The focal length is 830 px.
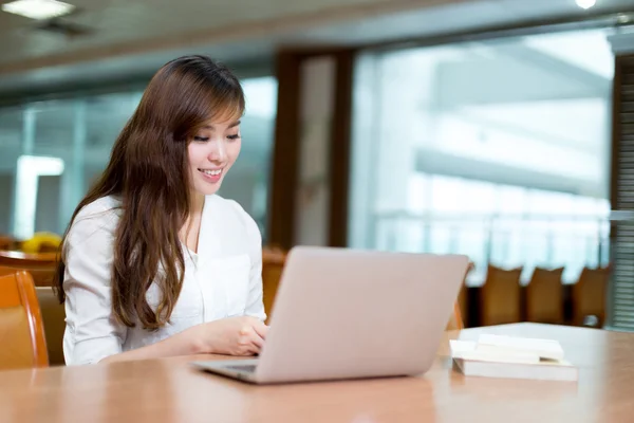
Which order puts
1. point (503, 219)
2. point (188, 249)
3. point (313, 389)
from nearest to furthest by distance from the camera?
point (313, 389), point (188, 249), point (503, 219)

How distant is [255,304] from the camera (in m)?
1.89

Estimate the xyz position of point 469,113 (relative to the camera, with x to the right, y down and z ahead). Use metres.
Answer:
(1.29, -0.83, 7.02)

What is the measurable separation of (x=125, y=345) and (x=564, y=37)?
5.67 m

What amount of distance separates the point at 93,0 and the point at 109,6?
228 mm

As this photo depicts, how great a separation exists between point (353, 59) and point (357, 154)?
0.87 meters

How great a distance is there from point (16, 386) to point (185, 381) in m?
0.21

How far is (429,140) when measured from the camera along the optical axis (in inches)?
284

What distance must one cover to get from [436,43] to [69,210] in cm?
568

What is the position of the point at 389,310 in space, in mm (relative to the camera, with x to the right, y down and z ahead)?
(97, 133, 1114)

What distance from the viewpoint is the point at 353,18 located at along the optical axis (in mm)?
6684

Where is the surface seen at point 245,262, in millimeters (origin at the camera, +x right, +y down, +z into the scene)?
(-157, 113, 1825)

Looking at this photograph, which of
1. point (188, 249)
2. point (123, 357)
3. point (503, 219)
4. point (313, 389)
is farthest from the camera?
point (503, 219)

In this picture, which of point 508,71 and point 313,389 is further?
point 508,71

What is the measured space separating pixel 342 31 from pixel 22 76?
481cm

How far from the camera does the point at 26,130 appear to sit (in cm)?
1091

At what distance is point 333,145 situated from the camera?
25.1 feet

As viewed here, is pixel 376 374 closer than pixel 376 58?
Yes

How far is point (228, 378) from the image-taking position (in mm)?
1093

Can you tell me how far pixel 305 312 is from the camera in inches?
40.8

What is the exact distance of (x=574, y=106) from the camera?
21.2 ft

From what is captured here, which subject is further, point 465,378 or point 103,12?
point 103,12

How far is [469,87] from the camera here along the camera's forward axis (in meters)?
7.02
